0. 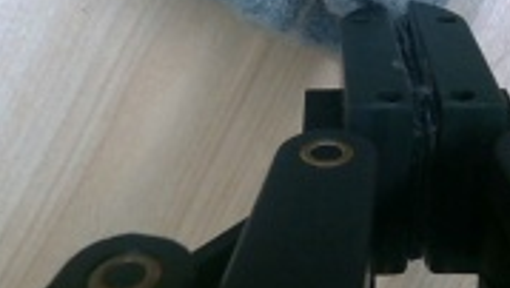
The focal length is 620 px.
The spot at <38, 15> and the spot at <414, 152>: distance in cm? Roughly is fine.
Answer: about 10 cm
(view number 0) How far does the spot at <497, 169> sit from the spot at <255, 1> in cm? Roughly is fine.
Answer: about 7 cm
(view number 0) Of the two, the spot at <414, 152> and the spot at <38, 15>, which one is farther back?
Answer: the spot at <38, 15>
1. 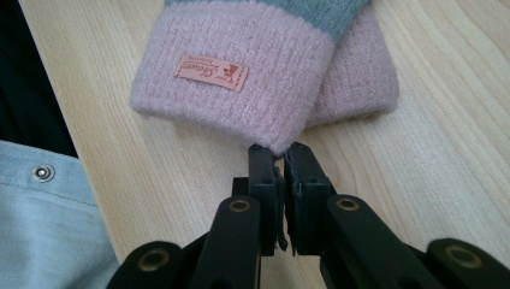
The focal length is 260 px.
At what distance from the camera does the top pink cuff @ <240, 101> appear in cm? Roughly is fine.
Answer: about 11 cm
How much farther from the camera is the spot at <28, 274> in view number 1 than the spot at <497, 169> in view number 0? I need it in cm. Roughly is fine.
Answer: 7 cm
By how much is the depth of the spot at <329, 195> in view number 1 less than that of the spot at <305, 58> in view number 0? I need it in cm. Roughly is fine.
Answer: 7 cm
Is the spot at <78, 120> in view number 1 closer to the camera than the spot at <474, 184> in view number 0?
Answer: no
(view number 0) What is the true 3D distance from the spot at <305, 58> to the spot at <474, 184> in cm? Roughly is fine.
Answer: about 7 cm
